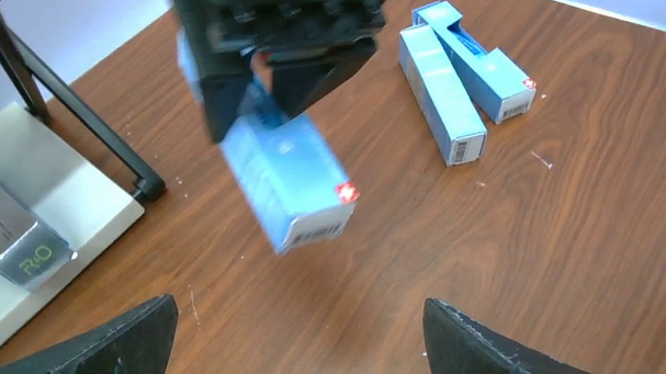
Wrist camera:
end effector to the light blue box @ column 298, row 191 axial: 8 cm.
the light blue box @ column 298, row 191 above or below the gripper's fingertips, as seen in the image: Above.
